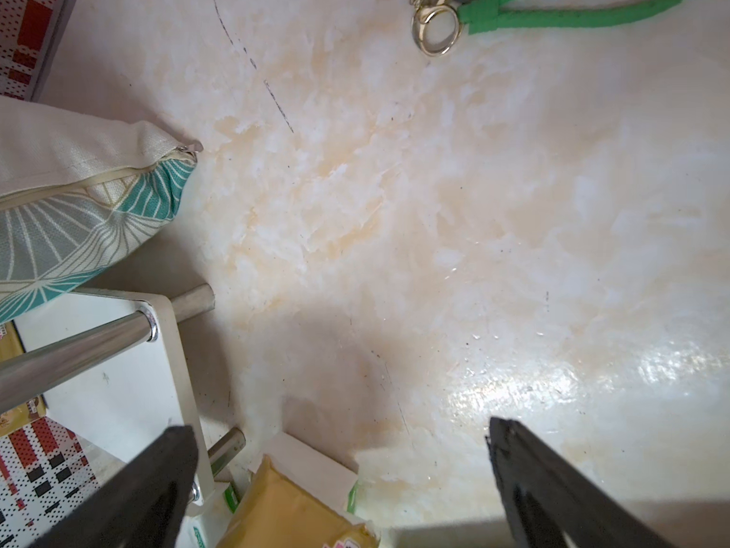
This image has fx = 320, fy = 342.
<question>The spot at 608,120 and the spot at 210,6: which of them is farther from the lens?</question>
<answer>the spot at 210,6</answer>
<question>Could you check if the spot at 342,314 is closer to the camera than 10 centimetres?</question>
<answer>no</answer>
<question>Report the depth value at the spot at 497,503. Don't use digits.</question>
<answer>twenty-four centimetres</answer>
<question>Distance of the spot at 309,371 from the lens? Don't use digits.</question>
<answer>twenty-nine centimetres</answer>
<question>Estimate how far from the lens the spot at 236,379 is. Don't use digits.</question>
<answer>thirty-four centimetres</answer>
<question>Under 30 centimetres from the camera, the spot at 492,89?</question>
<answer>yes</answer>
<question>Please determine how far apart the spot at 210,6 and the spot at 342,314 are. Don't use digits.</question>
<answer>twenty-five centimetres</answer>
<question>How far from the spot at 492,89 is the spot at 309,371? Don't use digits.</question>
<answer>twenty-four centimetres</answer>
